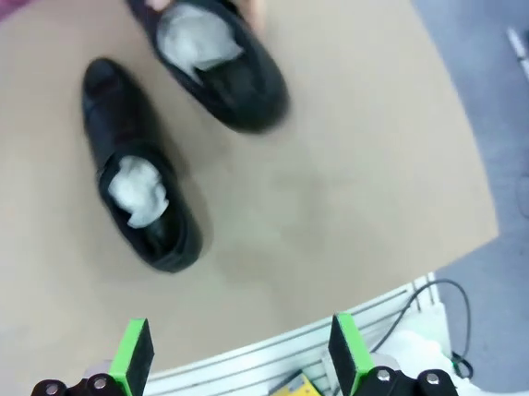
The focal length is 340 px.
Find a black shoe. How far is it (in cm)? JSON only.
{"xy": [120, 120], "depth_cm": 31.9}
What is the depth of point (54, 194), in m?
0.386
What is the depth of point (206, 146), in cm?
38.2
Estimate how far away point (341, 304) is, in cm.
38.8
